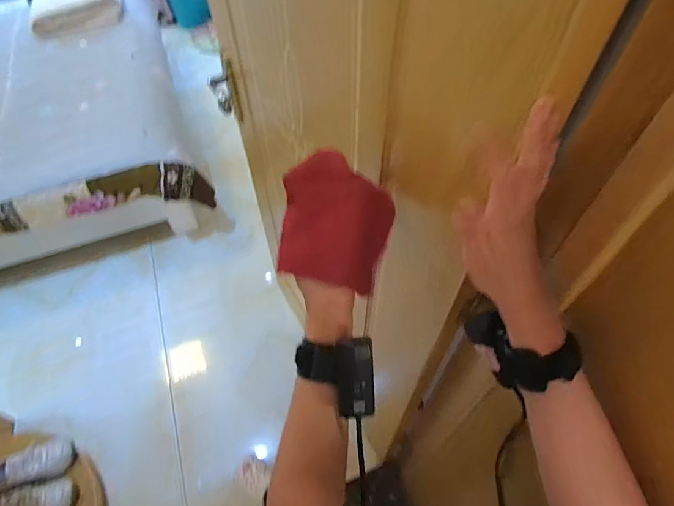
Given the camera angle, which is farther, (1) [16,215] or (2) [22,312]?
(2) [22,312]

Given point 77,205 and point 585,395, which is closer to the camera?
point 585,395

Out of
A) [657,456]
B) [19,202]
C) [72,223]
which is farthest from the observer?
[72,223]

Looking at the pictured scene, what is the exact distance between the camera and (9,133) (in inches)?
57.68

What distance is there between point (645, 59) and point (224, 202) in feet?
5.727

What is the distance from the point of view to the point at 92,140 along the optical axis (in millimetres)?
1554

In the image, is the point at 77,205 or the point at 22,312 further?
the point at 22,312

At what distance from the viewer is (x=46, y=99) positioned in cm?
161.1

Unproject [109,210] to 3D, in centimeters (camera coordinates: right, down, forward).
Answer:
(-87.7, -16.8, 150.5)

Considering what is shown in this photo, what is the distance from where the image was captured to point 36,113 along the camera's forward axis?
61.32 inches

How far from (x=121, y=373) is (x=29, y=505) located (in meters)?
0.540

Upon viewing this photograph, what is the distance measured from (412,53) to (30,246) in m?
1.664

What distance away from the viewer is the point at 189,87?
2353mm

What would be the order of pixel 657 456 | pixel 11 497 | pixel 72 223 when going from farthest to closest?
pixel 72 223, pixel 11 497, pixel 657 456

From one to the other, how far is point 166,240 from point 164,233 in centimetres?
3.3

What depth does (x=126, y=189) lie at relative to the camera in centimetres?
145.0

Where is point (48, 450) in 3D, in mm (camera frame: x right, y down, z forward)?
(-779, 530, 1101)

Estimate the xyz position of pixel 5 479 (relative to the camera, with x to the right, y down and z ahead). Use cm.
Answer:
(-81.7, 55.5, 100.7)

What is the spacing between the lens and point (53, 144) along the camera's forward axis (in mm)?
1489

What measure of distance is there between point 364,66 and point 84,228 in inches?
60.45

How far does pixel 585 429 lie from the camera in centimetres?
32.1

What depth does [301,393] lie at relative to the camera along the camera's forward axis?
1.280ft
